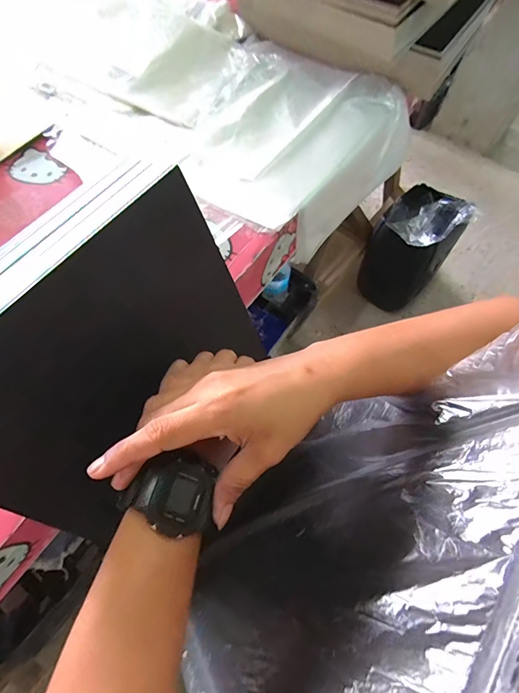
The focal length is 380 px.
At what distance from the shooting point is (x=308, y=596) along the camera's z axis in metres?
0.24

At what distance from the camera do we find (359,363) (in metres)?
0.25

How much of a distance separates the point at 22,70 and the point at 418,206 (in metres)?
1.11

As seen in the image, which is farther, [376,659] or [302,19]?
[302,19]

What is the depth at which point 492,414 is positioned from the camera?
0.23m

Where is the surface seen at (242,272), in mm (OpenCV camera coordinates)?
(-21, -91, 469)

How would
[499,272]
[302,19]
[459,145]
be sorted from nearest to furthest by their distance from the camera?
[302,19] → [499,272] → [459,145]

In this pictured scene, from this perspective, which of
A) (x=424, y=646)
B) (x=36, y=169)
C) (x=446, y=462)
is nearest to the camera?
(x=424, y=646)

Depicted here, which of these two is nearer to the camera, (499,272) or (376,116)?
(376,116)

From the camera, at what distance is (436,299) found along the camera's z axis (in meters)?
1.36

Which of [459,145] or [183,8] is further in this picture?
[459,145]

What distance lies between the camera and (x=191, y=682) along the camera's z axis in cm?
27.5

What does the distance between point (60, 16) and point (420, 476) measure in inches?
35.29

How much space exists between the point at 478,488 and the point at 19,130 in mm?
714

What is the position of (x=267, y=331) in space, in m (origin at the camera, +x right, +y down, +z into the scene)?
(0.021, -0.040, 1.031)

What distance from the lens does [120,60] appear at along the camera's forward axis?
61.3 centimetres

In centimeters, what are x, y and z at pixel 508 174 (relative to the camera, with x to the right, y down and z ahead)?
(116.5, -80.5, 178.7)

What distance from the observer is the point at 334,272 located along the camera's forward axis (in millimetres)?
1306

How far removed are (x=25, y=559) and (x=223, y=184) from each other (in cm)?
50.2

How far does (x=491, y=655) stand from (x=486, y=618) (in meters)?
0.01

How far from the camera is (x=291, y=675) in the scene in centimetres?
21.1

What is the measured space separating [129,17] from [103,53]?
0.10 m

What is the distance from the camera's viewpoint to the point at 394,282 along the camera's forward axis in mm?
1317
